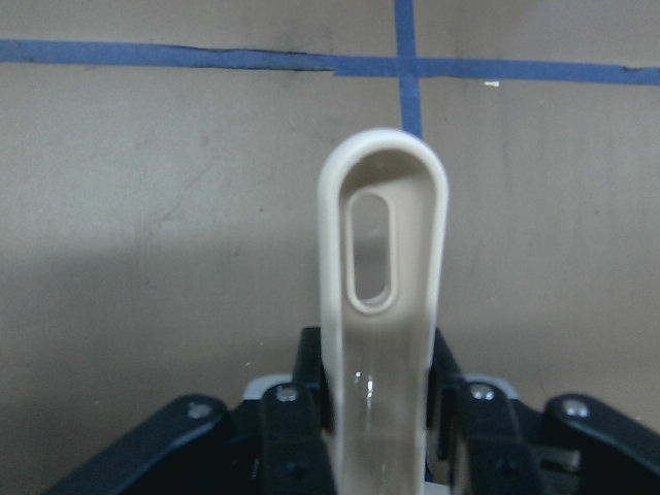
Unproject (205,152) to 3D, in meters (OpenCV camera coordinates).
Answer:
(-0.060, -0.044, 0.223)

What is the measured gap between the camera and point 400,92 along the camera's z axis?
23.9 cm

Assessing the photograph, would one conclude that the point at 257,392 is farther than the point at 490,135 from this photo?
No

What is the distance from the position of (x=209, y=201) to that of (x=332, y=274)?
4.50 inches

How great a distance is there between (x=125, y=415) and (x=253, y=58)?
6.82 inches

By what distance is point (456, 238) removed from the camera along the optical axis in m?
0.237

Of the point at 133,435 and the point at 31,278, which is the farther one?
the point at 31,278

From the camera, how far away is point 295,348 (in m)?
0.222

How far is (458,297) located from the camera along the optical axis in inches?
9.27

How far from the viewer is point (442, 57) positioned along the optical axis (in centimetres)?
24.3

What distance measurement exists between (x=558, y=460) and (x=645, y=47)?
0.829ft

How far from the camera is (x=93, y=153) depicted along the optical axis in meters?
0.215

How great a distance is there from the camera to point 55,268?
209mm

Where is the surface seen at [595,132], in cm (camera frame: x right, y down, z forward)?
(13.9, -6.0, 25.3)

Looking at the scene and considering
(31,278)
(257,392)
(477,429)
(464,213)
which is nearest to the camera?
(477,429)

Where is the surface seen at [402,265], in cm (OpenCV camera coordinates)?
(2.1, 0.6, 14.5)

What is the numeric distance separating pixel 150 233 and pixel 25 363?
0.076 m

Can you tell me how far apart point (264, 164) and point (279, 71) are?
4.6 centimetres

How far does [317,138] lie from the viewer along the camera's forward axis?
0.759ft

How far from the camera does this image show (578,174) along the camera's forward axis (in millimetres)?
249

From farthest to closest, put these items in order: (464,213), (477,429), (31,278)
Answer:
(464,213) > (31,278) > (477,429)

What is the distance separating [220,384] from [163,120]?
0.124 m

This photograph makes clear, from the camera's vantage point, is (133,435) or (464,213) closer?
(133,435)
